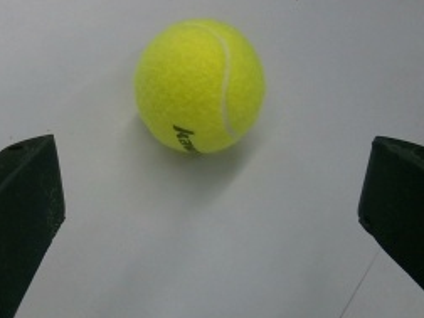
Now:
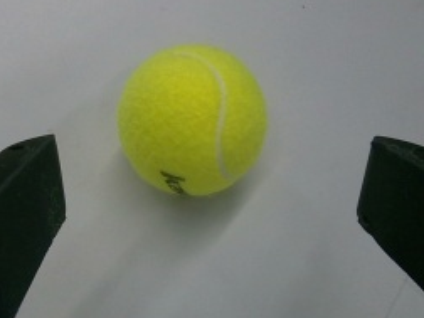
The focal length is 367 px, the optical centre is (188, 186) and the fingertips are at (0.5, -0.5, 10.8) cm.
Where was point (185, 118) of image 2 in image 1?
[196, 76]
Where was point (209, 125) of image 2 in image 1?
[216, 83]
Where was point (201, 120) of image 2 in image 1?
[209, 78]
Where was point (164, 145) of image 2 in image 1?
[176, 101]
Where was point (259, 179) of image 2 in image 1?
[260, 142]
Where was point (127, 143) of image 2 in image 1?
[143, 103]
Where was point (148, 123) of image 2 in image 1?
[163, 82]
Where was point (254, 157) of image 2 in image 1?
[254, 115]
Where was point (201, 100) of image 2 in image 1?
[209, 61]
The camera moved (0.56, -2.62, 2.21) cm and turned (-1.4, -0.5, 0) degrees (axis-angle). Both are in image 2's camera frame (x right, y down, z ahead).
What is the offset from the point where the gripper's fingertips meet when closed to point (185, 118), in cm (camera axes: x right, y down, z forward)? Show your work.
Match in image 1: (196, 76)
Lens distortion: small
With the camera's turn undone = (196, 76) rotated by (1.4, 0.5, 0) degrees = (199, 66)
Shift in y = 66 - 118 = -52 px
Pixels from centre = 66 - 186 = -120 px
Depth = (focal length * move down - pixels from centre * move ahead) / shift = (367 * (-2.62) - (-120) * 2.21) / (-52) = (-961.54 - (-265.2)) / (-52) = -696.34 / (-52) = 13.4 cm
Right of the camera = (x - centre x) * depth / focal length = (185 - 188) * 13.4 / 367 = -0.1 cm
Down from the camera = (y - centre y) * depth / focal length = (118 - 186) * 13.4 / 367 = -2.5 cm
From the fingertips = (right, down, depth) - fingertips = (-0.1, -2.5, 13.4) - (0.5, -0.5, 10.8) = (-0.6, -2.0, 2.6) cm
Between the fingers? no
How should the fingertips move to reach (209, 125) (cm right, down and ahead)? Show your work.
Match in image 1: (216, 83)
Lens distortion: small
With the camera's turn undone = (216, 83) rotated by (1.4, 0.5, 0) degrees = (219, 73)
Shift in y = 73 - 125 = -52 px
Pixels from centre = 73 - 186 = -113 px
Depth = (focal length * move down - pixels from centre * move ahead) / shift = (367 * (-2.62) - (-113) * 2.21) / (-52) = (-961.54 - (-249.73)) / (-52) = -711.81 / (-52) = 13.7 cm
Right of the camera = (x - centre x) * depth / focal length = (209 - 188) * 13.7 / 367 = 0.8 cm
Down from the camera = (y - centre y) * depth / focal length = (125 - 186) * 13.7 / 367 = -2.3 cm
From the fingertips = (right, down, depth) - fingertips = (0.8, -2.3, 13.7) - (0.5, -0.5, 10.8) = (0.3, -1.8, 2.9) cm
Between the fingers? no
